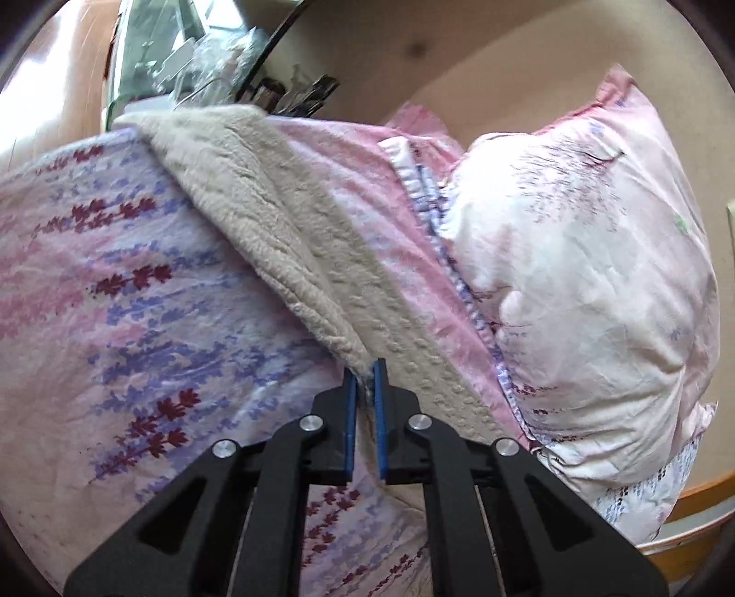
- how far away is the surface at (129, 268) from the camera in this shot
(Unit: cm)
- Approximately 8.0cm.
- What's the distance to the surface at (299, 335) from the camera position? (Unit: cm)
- Approximately 12.8cm.
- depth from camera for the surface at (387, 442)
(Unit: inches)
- Approximately 2.9in.
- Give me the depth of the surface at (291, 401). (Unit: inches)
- Approximately 4.6in.
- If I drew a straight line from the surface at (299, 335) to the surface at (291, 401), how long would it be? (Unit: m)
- Approximately 0.031m.
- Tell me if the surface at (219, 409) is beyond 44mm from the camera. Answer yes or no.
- Yes.
